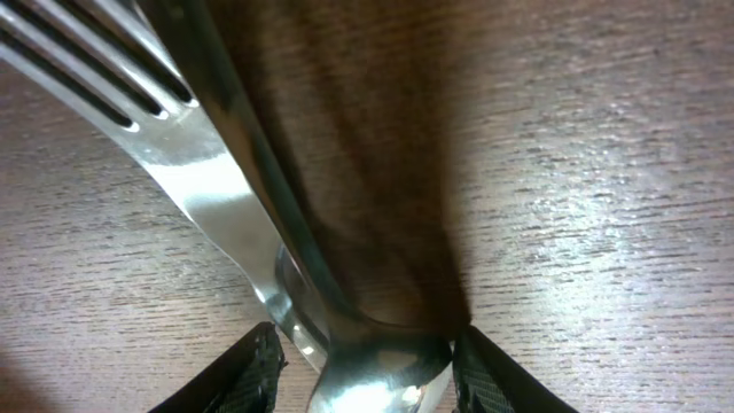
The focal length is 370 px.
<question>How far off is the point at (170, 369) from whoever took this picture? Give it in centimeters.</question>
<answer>12.4 cm</answer>
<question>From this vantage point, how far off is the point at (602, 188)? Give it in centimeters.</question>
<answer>6.9 cm</answer>
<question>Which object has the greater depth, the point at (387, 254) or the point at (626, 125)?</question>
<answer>the point at (387, 254)</answer>
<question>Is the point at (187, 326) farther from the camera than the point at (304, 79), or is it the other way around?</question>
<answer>the point at (187, 326)</answer>
